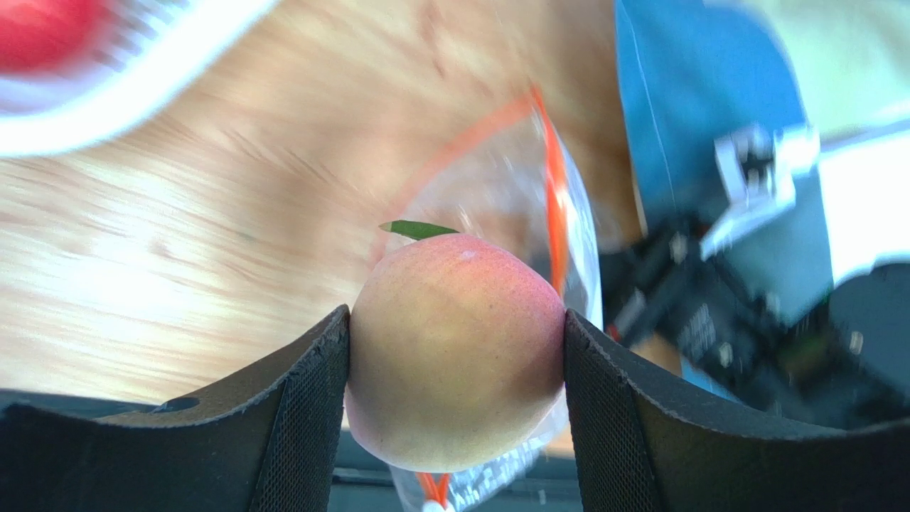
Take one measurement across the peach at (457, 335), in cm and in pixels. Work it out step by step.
Real size ≈ 6.9 cm
Edge pixels: (448, 472), (464, 235)
Size in pixels = sqrt((464 - 448)^2 + (472 - 235)^2) = 238 px
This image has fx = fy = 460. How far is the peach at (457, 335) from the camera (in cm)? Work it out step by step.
Depth = focal length * real size / size in pixels = 460 * 6.9 / 238 = 13.3 cm
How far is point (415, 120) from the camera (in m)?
0.320
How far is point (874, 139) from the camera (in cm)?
30.1
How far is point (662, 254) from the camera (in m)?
0.277
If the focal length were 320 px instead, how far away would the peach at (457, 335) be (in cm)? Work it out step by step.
Depth = focal length * real size / size in pixels = 320 * 6.9 / 238 = 9.3 cm
